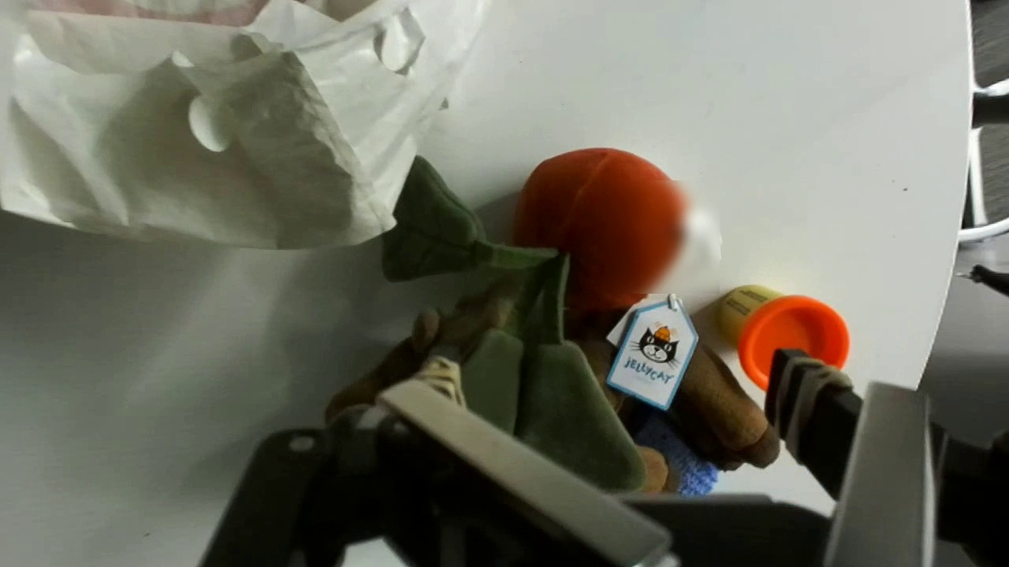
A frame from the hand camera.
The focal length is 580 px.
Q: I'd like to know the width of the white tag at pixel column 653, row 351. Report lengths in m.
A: About 0.04 metres.
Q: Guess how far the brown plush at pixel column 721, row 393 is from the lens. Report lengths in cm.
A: I'd estimate 30 centimetres.
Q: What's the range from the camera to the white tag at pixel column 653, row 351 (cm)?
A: I'd say 29 centimetres.
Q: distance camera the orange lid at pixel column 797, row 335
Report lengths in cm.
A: Somewhere near 29 centimetres.
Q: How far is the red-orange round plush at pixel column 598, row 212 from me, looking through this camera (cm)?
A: 25 centimetres from the camera.
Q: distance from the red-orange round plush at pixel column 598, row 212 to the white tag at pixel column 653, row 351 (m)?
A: 0.08 metres or so.
